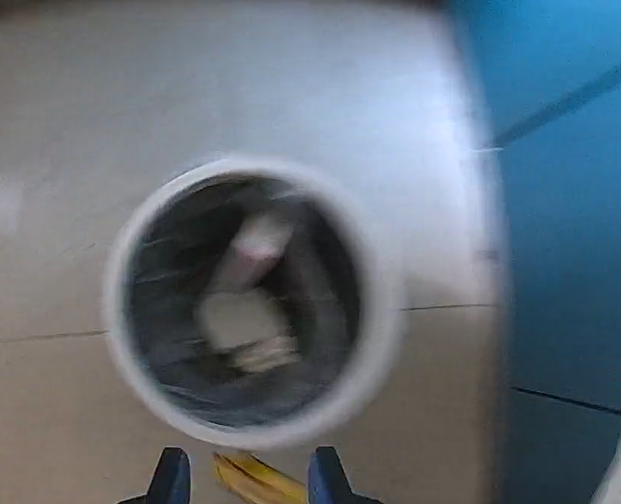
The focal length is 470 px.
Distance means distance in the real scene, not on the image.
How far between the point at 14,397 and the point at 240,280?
1.257ft

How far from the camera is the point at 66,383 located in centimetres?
56.3

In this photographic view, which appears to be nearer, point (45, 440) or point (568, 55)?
point (568, 55)

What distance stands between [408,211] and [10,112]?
640 mm

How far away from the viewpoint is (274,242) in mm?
444

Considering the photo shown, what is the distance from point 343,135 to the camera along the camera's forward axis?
0.705m

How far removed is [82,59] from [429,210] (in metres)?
0.597

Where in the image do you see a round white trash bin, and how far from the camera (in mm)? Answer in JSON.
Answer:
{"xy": [386, 310], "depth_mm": 401}

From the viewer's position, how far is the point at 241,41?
691 mm

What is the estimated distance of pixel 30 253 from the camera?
0.576m

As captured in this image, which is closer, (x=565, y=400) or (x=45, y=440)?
(x=565, y=400)

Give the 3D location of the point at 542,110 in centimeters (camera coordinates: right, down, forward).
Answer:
(28.6, -18.3, 50.4)

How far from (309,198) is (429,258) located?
0.362 m

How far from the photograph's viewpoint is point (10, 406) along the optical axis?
53.7 centimetres

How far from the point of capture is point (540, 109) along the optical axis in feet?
1.669

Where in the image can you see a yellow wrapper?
[261, 483]

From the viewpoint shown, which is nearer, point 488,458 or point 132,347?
point 132,347

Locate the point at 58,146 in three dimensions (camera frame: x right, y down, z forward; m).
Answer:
(-0.362, -0.171, 0.605)

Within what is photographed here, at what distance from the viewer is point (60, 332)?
571mm
